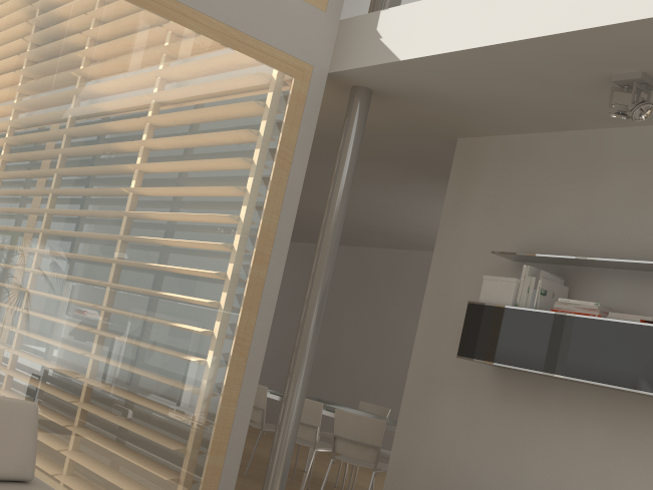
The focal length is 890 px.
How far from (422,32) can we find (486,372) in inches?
73.9

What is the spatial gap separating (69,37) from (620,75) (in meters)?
2.42

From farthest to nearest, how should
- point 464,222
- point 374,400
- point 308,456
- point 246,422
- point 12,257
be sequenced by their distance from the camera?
point 374,400 → point 308,456 → point 464,222 → point 246,422 → point 12,257

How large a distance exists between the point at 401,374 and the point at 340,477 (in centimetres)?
220

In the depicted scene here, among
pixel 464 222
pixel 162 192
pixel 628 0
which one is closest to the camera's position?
pixel 628 0

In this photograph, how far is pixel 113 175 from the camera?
4138 millimetres

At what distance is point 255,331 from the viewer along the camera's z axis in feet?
15.2

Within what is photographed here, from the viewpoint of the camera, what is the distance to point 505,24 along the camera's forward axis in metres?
3.90

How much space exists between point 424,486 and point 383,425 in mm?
1598

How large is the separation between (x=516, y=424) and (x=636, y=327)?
3.35 ft

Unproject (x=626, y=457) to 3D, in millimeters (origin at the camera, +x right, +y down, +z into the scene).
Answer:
(1421, 1007, 4120)

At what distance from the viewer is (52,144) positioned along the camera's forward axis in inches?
156

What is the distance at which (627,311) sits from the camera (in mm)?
4319

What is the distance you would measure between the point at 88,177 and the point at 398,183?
145 inches

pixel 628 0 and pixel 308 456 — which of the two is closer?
pixel 628 0

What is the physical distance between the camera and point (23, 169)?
3.89 metres

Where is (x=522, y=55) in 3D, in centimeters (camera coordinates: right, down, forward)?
(87, -84, 397)

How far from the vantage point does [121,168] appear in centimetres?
416

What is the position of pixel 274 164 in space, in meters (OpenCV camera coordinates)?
(-0.27, -0.42, 4.67)

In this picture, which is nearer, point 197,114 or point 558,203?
point 197,114

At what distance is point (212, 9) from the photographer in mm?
4415

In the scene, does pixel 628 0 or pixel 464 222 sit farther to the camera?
pixel 464 222

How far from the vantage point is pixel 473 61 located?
4178 millimetres
